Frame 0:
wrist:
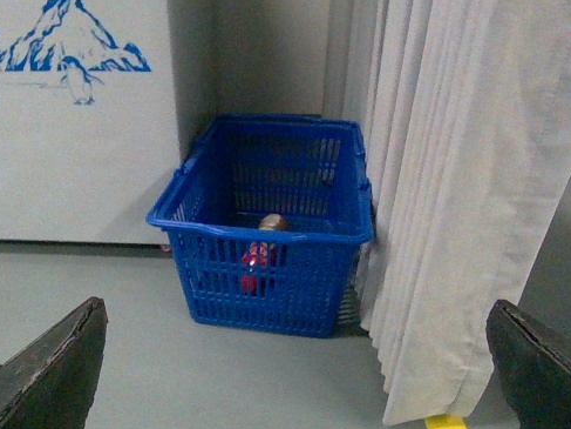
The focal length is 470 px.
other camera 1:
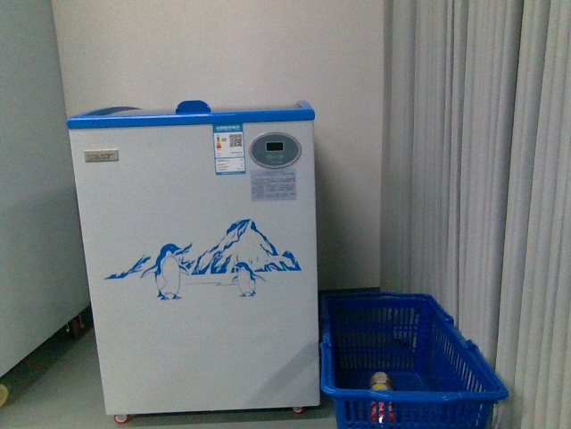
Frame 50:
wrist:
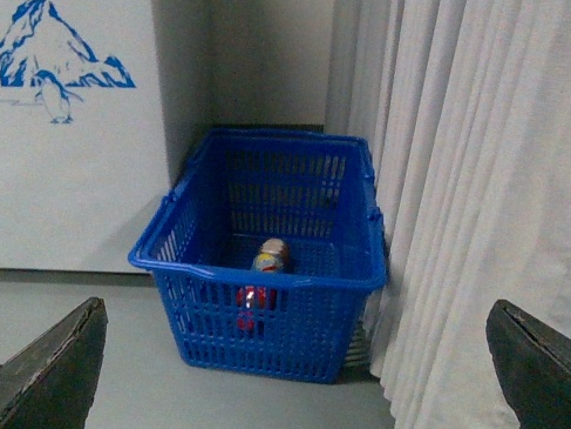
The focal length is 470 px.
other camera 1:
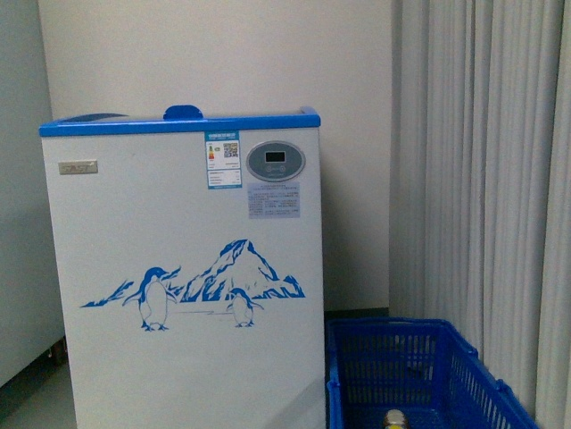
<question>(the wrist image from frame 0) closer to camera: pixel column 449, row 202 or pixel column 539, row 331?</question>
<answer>pixel column 539, row 331</answer>
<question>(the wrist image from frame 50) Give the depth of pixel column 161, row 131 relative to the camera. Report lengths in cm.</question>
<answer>71.0 centimetres</answer>
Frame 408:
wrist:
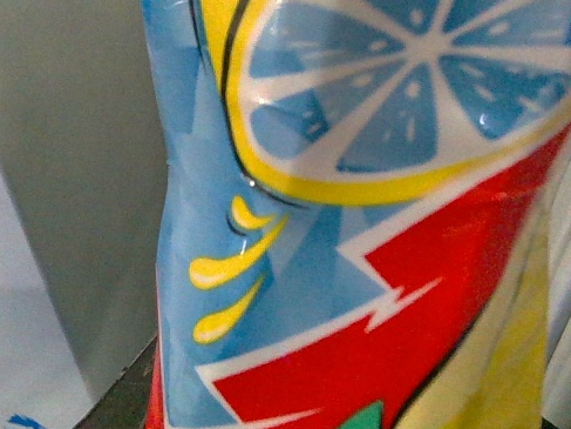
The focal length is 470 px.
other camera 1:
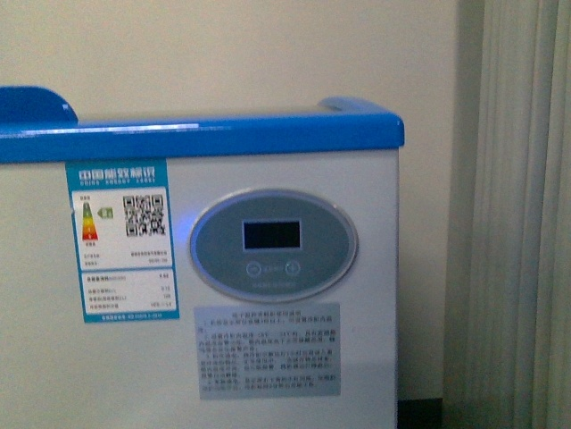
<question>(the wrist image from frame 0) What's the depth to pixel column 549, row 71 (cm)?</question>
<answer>40.0 centimetres</answer>
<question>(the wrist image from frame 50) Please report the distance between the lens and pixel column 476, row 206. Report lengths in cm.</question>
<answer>41.5 centimetres</answer>
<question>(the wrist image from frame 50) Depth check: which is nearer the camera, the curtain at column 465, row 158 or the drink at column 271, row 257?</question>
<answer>the curtain</answer>
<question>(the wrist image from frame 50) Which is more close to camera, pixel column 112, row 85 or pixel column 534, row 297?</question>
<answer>pixel column 534, row 297</answer>
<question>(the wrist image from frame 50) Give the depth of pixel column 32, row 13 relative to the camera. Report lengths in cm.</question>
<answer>60.6 centimetres</answer>
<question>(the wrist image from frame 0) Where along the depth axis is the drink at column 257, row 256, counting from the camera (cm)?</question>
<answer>72.4 centimetres</answer>
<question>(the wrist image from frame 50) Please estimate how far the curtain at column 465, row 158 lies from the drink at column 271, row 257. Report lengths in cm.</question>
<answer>51.0 centimetres</answer>
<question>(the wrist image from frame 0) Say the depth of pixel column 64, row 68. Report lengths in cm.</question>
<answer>70.6 centimetres</answer>
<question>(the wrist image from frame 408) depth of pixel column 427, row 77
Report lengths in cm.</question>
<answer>5.9 centimetres</answer>
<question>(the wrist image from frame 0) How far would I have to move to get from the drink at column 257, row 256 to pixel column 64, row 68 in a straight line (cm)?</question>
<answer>42.1 centimetres</answer>
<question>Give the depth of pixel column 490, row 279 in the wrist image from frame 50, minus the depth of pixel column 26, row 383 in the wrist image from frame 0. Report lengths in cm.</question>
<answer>33.4 centimetres</answer>
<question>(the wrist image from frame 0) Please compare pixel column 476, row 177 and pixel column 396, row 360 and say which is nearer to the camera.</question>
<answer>pixel column 476, row 177</answer>
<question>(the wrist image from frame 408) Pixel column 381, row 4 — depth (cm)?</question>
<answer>5.6 centimetres</answer>
